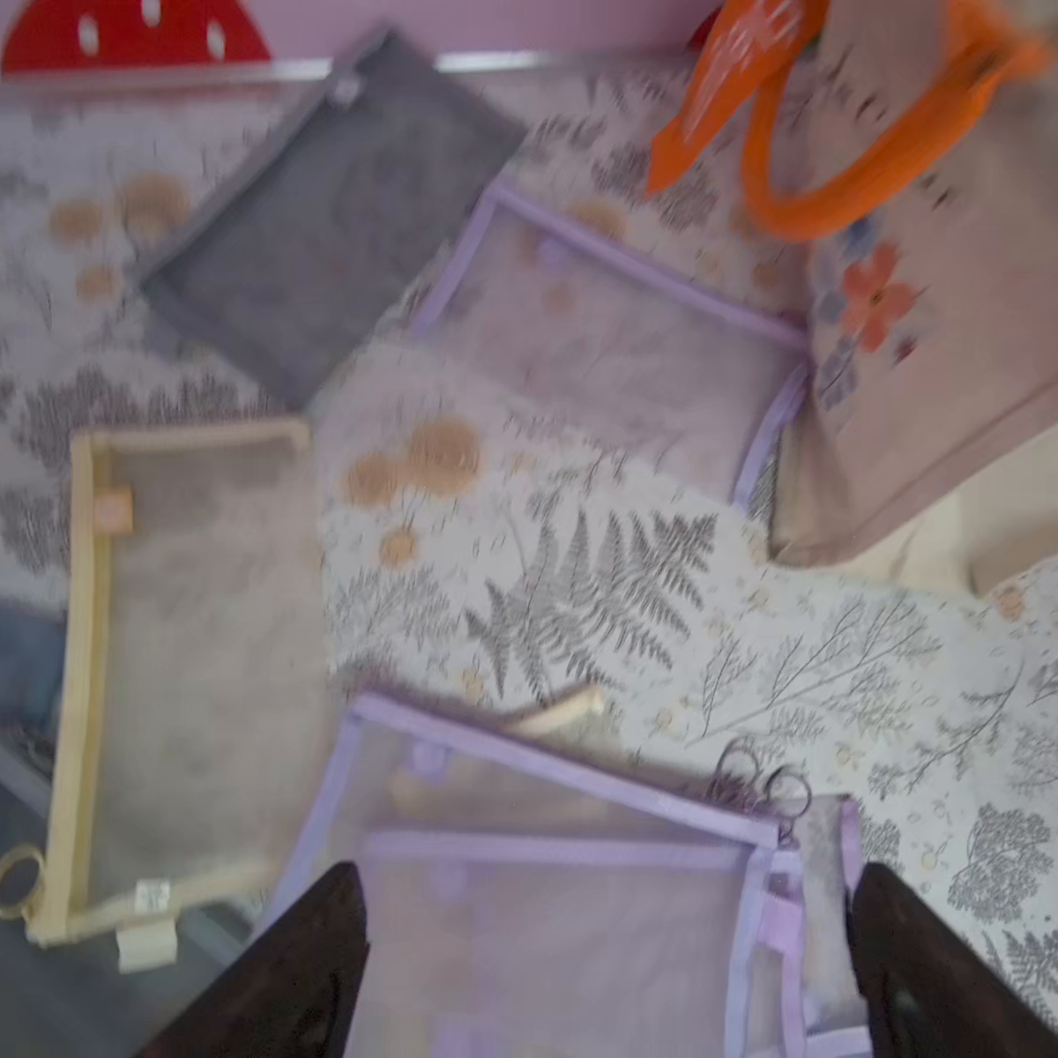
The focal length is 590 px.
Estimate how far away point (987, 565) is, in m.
0.341
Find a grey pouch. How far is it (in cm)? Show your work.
Pixel: (310, 240)
Endpoints: (211, 345), (455, 82)
Apparent size = sqrt((455 - 211)^2 + (345 - 82)^2) = 359 px
Actual size: about 22.8 cm
Depth = focal length * actual size / apparent size = 590 * 22.8 / 359 = 37.5 cm
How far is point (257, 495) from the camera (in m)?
0.333
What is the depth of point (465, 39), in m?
0.387
